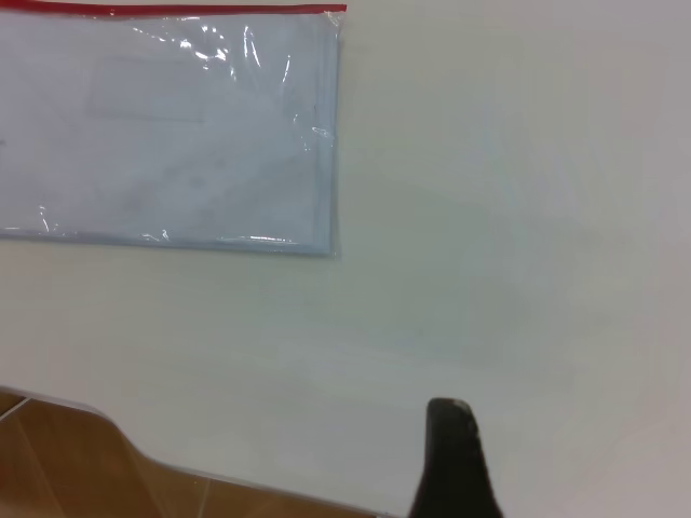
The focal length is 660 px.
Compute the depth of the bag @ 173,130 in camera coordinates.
53.7 cm

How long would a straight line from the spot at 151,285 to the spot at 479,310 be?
24.5 cm

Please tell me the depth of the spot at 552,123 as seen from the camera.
57.5 cm

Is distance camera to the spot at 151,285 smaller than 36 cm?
no

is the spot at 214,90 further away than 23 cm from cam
yes

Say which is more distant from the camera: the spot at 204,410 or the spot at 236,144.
the spot at 236,144

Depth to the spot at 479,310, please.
49.8 cm

